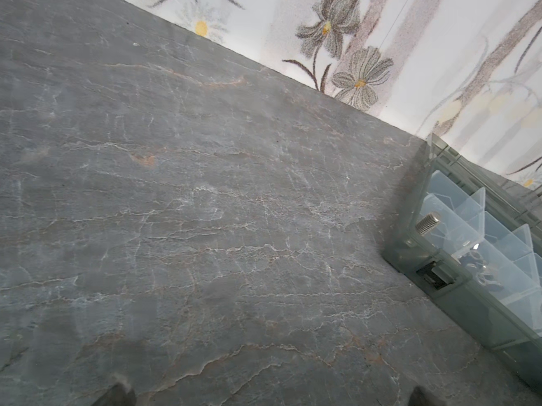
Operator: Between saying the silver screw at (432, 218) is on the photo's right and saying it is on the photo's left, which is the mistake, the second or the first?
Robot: The second.
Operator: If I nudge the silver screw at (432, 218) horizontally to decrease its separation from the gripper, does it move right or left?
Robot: Left.
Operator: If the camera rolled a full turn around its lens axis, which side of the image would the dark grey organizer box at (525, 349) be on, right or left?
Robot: Right.
